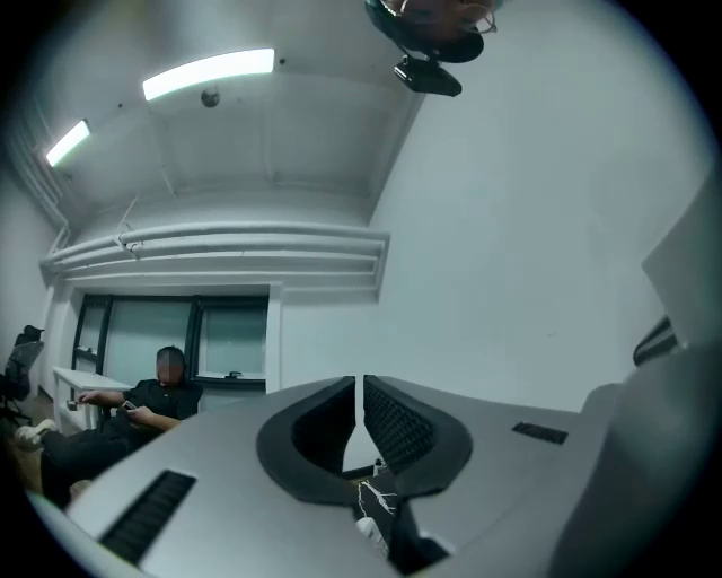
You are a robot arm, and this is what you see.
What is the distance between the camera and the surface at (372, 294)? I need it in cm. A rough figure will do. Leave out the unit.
165
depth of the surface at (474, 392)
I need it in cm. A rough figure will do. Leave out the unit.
60
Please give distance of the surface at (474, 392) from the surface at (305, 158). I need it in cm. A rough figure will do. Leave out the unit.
253
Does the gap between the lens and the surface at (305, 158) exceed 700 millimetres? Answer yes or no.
Yes
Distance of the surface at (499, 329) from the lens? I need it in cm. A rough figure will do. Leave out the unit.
53
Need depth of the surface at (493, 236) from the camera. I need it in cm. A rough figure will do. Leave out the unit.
54
